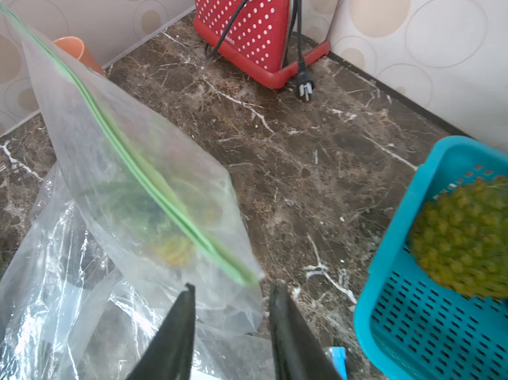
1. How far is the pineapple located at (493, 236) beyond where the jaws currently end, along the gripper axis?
11 cm
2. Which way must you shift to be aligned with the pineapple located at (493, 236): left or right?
right
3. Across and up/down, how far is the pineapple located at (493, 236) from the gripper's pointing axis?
right 24 cm, down 6 cm
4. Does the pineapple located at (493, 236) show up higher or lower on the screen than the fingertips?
higher
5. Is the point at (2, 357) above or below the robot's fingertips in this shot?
below
